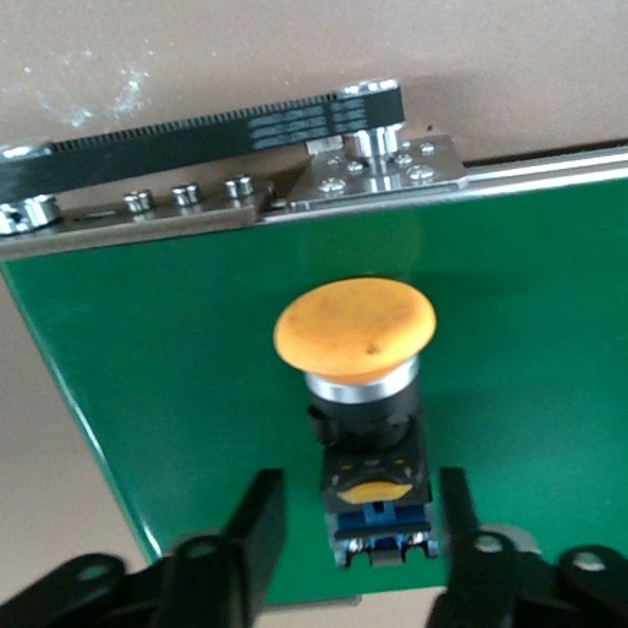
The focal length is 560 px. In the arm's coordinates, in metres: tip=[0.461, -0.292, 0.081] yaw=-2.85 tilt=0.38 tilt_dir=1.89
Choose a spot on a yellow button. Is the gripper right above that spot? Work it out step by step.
Yellow button: at (358, 332)
Going straight down, the gripper lands at: (362, 499)
Offset right in the image: about 0.002 m
Offset up in the image: about 0.057 m
Image right, in the arm's axes = (cos(yaw), sin(yaw)) = (cos(-2.85), sin(-2.85)) = (-0.958, -0.287)
Image up, in the arm's axes = (-sin(yaw), cos(yaw)) = (0.287, -0.958)
Move = offset right * image right + offset up * image up = 0.002 * (-0.958, -0.287) + 0.057 * (0.287, -0.958) = (0.014, -0.055) m
Target = tip + move = (0.461, -0.292) + (0.014, -0.055) = (0.475, -0.347) m
Distance to move = sqrt(0.014^2 + (-0.055)^2) = 0.057 m
Lined up (within 0.02 m)? 0.057 >= 0.02, so no
